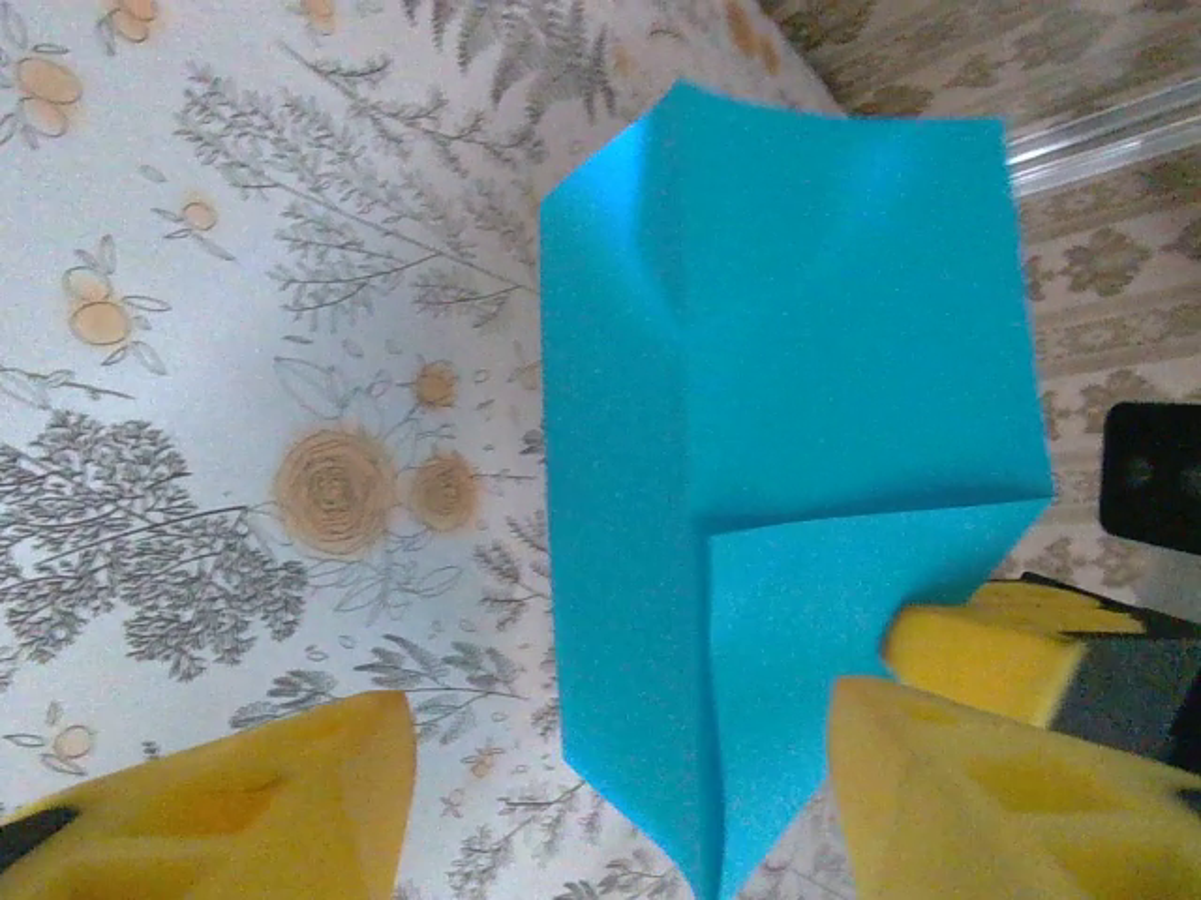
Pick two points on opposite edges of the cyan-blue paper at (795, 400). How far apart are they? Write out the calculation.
Real span ≈ 16.0 cm
Edges: (782, 110), (814, 790)
Span in pixels = √((814 - 782)² + (790 - 110)²) = 681 px
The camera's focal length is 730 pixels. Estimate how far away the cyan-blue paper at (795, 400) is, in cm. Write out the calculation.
Depth = focal length · real span / span in pixels = 730 · 16.0 / 681 = 17.2 cm
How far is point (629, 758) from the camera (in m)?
0.190
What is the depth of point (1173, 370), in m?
0.637
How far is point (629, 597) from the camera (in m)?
0.183
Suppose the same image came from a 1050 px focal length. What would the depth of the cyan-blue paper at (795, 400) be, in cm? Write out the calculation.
Depth = focal length · real span / span in pixels = 1050 · 16.0 / 681 = 24.7 cm
